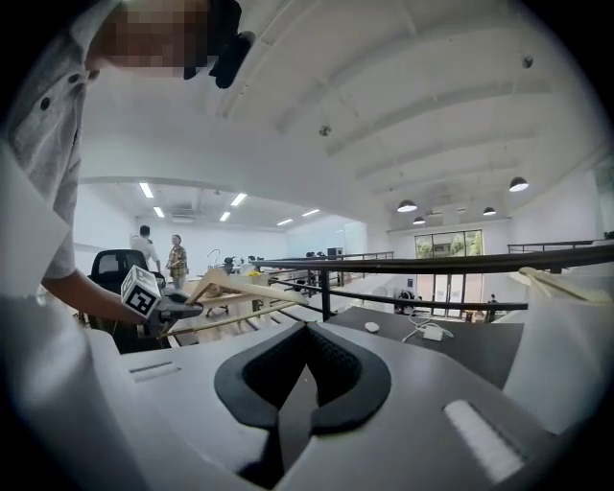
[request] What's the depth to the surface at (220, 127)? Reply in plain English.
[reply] The depth is 5.7 ft.
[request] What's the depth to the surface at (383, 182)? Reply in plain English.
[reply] The depth is 14.9 ft.
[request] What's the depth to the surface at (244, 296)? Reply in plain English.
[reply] The depth is 3.9 ft.
